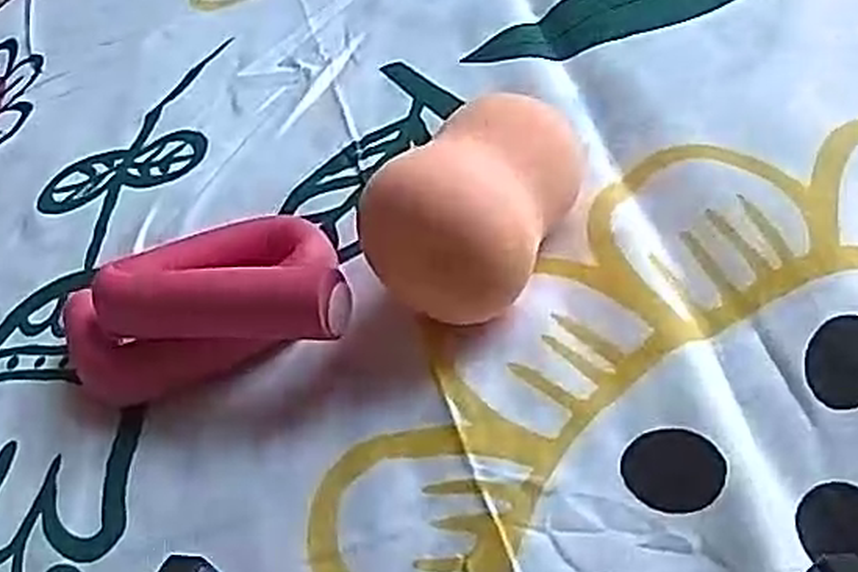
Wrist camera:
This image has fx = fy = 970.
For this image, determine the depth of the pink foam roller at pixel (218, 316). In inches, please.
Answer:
approx. 7.9 inches
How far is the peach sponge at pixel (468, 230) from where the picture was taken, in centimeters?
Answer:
approx. 18.6 centimeters
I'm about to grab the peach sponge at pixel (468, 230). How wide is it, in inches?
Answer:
approx. 1.3 inches
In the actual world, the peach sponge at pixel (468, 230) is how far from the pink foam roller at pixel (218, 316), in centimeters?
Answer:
approx. 5.9 centimeters
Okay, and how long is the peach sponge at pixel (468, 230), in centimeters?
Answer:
approx. 5.2 centimeters
